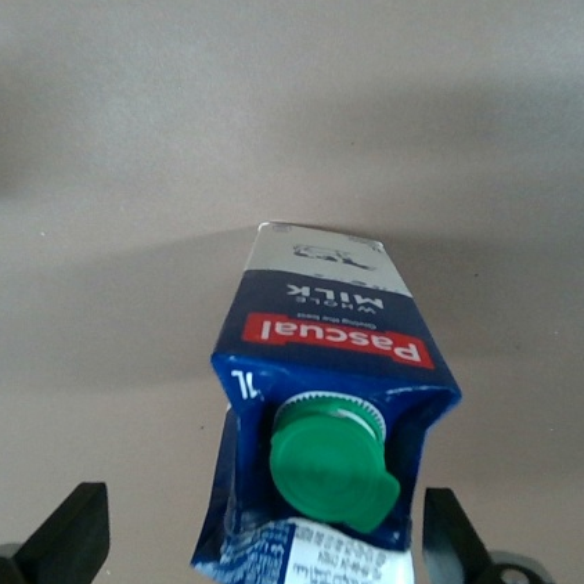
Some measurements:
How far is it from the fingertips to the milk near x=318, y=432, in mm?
Looks like 44 mm.
